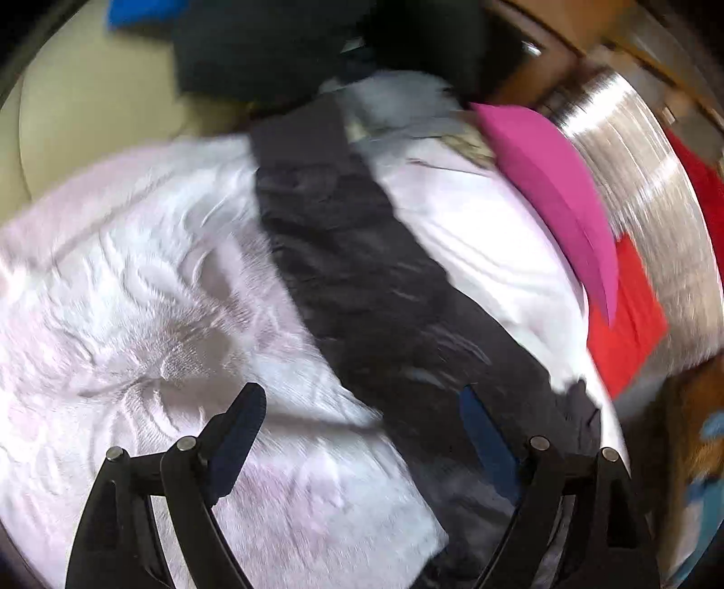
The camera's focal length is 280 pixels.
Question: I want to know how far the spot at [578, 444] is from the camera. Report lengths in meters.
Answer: 0.270

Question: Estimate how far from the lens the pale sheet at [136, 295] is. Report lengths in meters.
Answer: 0.142

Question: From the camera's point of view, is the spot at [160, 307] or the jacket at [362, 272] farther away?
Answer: jacket at [362, 272]

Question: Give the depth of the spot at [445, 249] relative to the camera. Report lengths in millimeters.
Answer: 342

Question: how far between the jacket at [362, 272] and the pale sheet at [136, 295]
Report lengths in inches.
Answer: 6.6

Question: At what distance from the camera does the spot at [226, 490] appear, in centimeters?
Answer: 6.7

